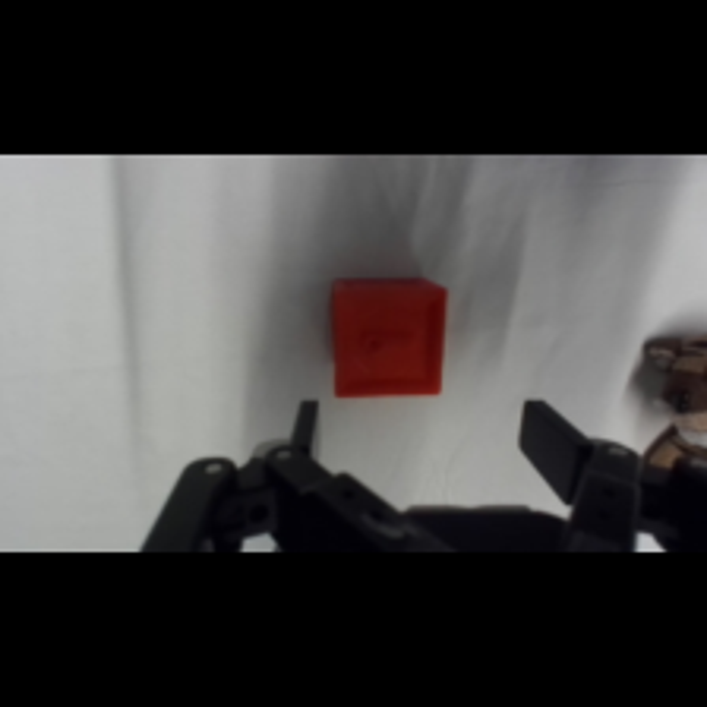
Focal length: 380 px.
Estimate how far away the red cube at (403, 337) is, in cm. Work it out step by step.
Real size: about 5.3 cm
Edges: (332, 337), (443, 337)
Size in pixels = 443 - 332 = 111 px
Depth = focal length * real size / size in pixels = 380 * 5.3 / 111 = 18.1 cm
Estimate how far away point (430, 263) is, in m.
0.225
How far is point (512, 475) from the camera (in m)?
0.268
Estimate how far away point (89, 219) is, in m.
0.214
